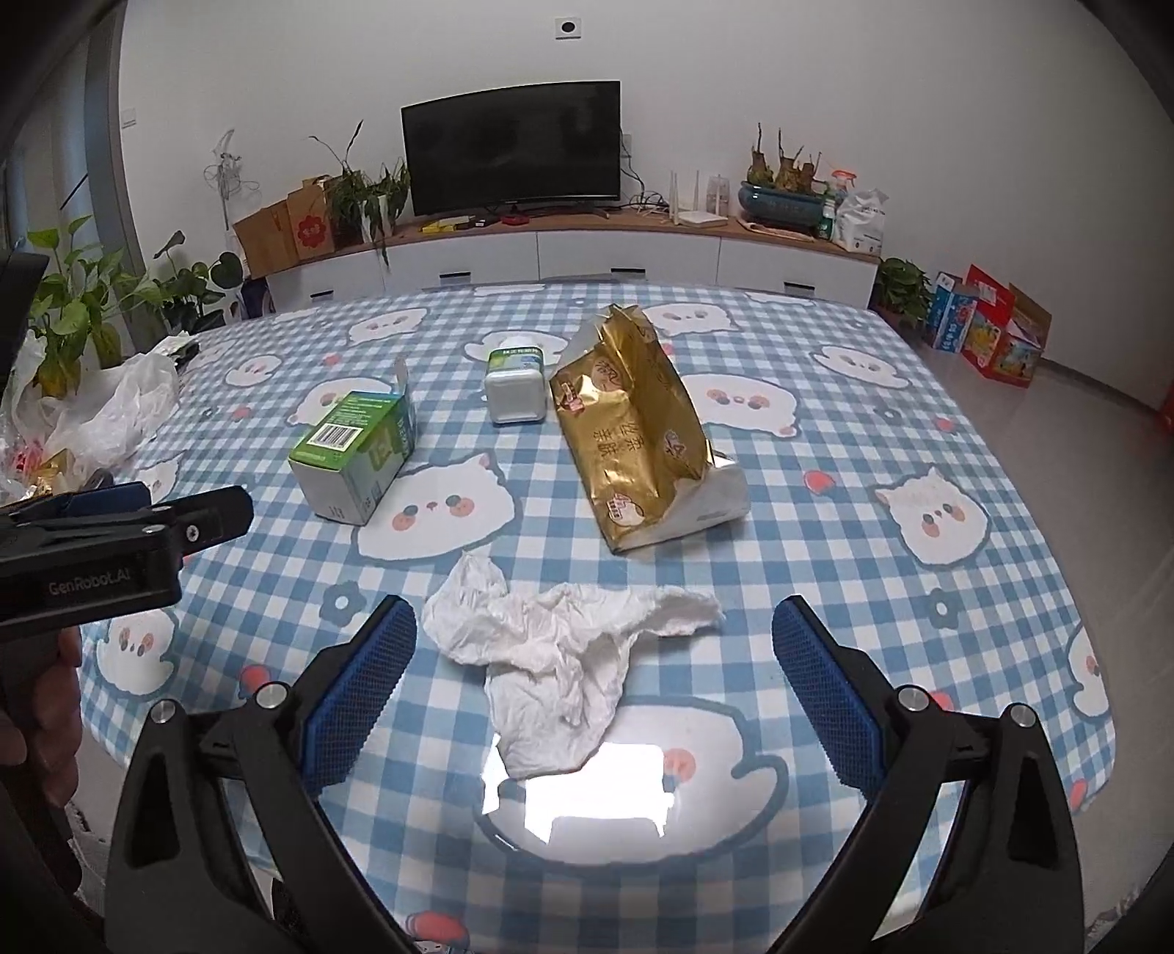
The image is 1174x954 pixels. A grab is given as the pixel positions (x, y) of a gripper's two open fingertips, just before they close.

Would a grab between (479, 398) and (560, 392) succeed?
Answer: Yes

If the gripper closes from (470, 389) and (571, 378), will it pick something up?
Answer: No

